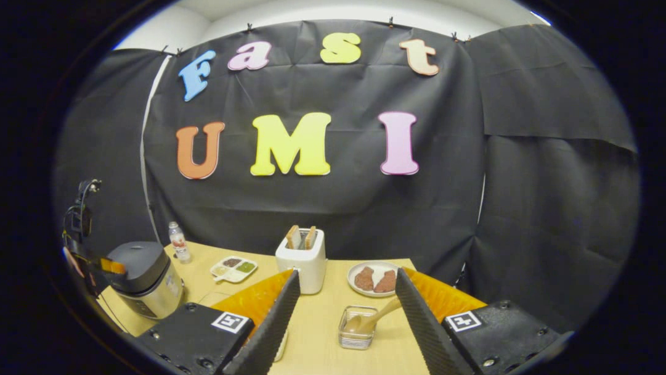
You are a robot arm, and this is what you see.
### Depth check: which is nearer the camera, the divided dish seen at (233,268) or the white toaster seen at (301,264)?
The white toaster.

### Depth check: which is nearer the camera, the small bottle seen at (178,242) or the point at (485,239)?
The small bottle seen at (178,242).

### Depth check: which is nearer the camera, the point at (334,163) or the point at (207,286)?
The point at (207,286).

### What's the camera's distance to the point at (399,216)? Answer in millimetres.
840 millimetres.

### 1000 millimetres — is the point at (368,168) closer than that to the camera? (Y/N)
Y.

